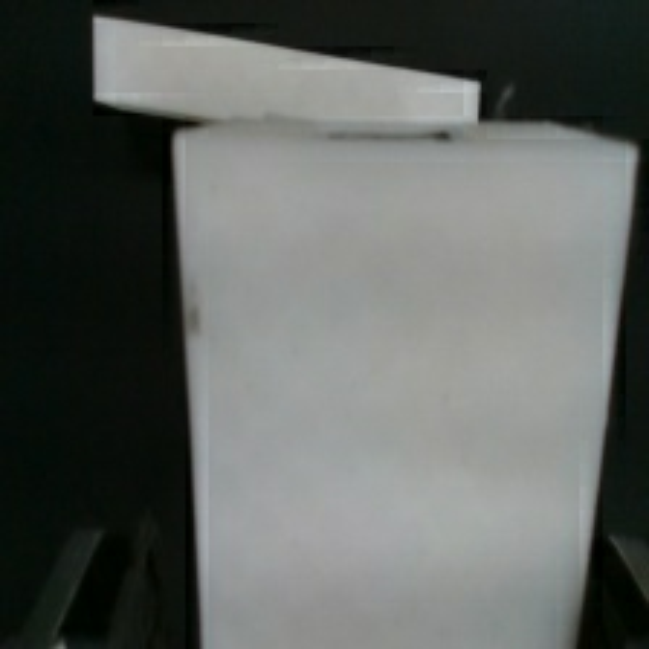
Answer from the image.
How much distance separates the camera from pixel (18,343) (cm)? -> 24.0 cm or so.
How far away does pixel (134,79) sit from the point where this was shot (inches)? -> Close to 7.8 in.
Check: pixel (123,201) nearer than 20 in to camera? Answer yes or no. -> yes
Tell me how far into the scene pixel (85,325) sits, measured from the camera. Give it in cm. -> The camera is 24.0 cm from pixel (85,325).
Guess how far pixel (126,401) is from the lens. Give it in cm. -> Its depth is about 24.4 cm.
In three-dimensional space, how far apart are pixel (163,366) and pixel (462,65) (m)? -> Around 0.177 m.
